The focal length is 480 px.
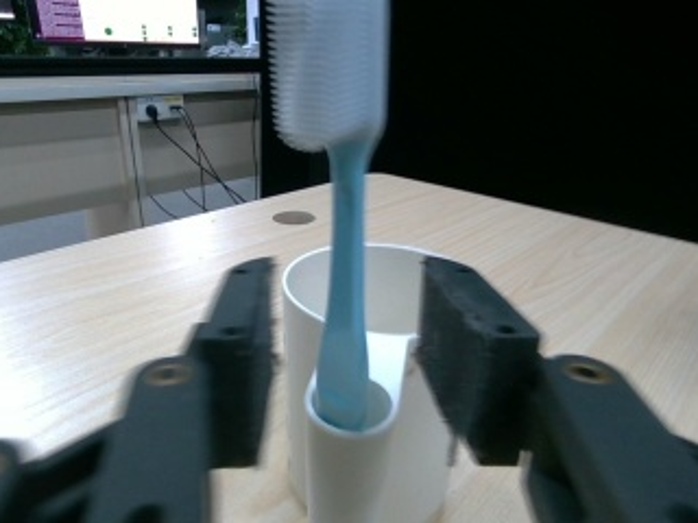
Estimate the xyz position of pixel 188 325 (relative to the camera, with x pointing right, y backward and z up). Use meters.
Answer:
(-0.109, -0.314, -0.044)

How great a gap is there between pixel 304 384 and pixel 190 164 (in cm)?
155.8

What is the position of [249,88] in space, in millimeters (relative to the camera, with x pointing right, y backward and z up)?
(-351, -1644, 611)

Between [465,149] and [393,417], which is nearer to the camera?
[393,417]

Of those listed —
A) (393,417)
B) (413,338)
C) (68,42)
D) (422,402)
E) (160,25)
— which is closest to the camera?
(393,417)

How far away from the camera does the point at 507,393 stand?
76 mm

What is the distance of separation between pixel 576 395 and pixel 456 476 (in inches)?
6.71

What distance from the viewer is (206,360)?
7.2 cm

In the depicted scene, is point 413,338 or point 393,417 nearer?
point 393,417

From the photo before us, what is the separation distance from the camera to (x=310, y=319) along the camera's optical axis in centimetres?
15.1

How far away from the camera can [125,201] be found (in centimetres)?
146.3

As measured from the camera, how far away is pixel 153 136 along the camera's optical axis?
146.0cm

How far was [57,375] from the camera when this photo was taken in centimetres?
25.7

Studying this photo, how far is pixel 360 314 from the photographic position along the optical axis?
0.081m

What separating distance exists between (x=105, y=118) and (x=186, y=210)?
0.409 m

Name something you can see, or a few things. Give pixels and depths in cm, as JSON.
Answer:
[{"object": "blue toothbrush", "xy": [341, 219], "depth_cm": 7.3}]

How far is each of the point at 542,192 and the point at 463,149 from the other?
22.5 centimetres

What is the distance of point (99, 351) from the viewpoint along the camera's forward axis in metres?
0.280
